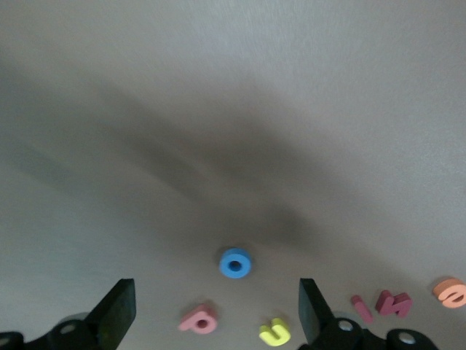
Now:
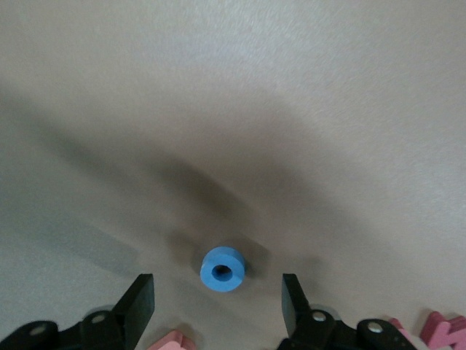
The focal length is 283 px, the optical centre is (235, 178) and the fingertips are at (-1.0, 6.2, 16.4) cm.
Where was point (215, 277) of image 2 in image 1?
[230, 269]
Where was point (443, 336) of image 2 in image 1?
[390, 306]
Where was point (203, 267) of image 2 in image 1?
[220, 262]
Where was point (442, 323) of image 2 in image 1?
[388, 297]
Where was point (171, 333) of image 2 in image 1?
[200, 306]
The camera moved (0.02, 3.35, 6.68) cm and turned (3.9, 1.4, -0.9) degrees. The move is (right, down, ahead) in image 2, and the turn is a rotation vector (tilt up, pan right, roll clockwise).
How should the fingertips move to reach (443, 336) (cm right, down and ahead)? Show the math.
Match in image 1: (390, 306)
Lens distortion: small
Without the rotation = (390, 306) rotated by (-3.9, -1.4, 0.9) degrees = (384, 331)
Disparity in x = 384 − 443 = -59 px
Pixels from centre = 384 − 235 = 149 px
Depth = (focal length × move right − pixels from centre × move ahead) / disparity = (283 × 0.02 − 149 × 6.68) / (-59) = (5.66 − 995.32) / (-59) = -989.66 / (-59) = 16.8 cm
Right of the camera ≈ 12.5 cm
Down from the camera ≈ 9.5 cm
From the fingertips = (right, down, depth) − fingertips = (12.5, 9.5, 16.8) − (-1.0, 6.2, 16.4) = (13.5, 3.3, 0.4) cm
If I closed now, would that point be between the fingertips? no
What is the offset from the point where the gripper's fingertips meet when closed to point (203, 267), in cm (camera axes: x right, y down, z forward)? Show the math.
Match in image 1: (220, 262)
Lens distortion: small, but the point shifts too little to triangulate reliably
Depth ≈ 15.4 cm
Right of the camera = (x − centre x) × depth / focal length = (203 − 235) × 15.4 / 283 = -1.7 cm
Down from the camera = (y − centre y) × depth / focal length = (267 − 178) × 15.4 / 283 = 4.8 cm
From the fingertips = (right, down, depth) − fingertips = (-1.7, 4.8, 15.4) − (-1.0, 6.2, 16.4) = (-0.7, -1.4, -1.0) cm
If I closed now, would that point be between the fingertips? maybe
